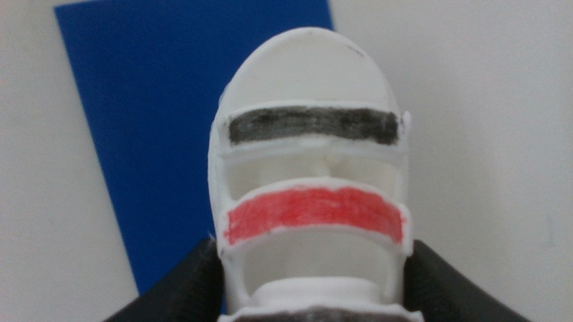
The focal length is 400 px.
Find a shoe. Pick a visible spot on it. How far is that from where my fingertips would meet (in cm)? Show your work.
Where the fingertips would meet: pixel (305, 272), depth: about 11.9 cm
Shoe: pixel (308, 179), depth: about 8.8 cm
Ahead = object depth - fingertip depth = 8.8 - 11.9 = -3.1 cm
Right of the fingertips: about -0.1 cm
Down from the fingertips: about -2.9 cm
Straight-line distance = sqrt(ahead^2 + right^2 + down^2) = sqrt((-3.1)^2 + (-0.1)^2 + (-2.9)^2) = 4.2 cm
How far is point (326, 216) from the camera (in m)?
0.085
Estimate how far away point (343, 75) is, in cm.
9.7
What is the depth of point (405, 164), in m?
0.171
